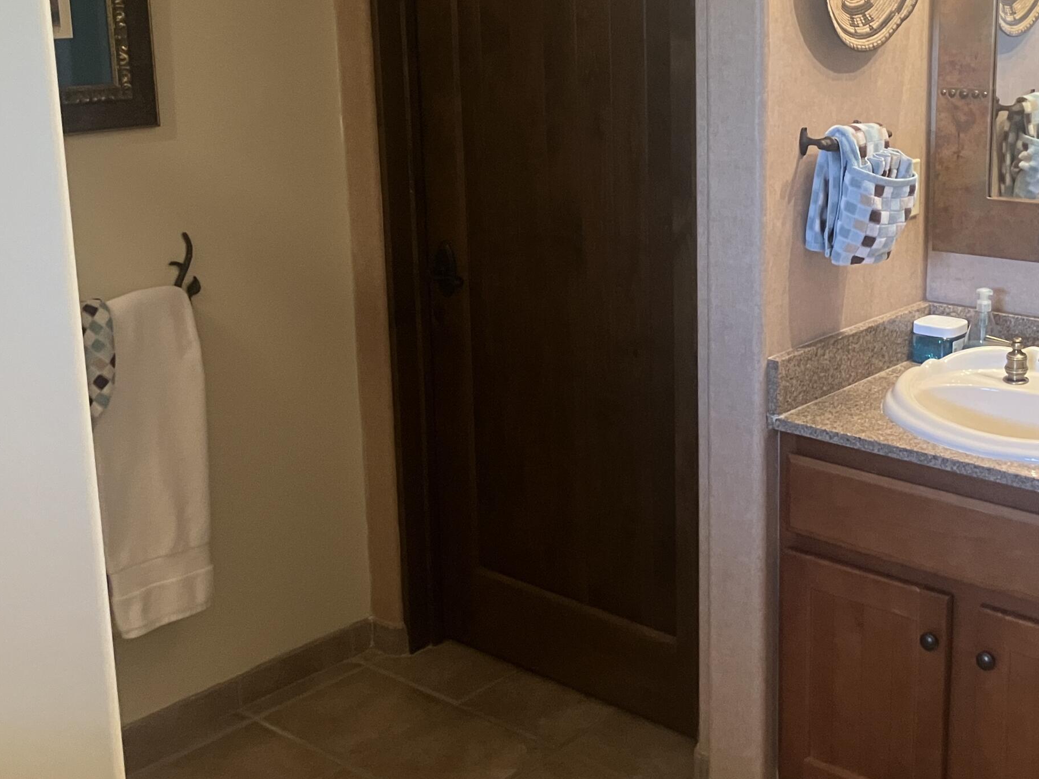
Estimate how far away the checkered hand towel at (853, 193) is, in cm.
245.6
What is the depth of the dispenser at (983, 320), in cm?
273.5
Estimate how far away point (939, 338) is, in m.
2.77
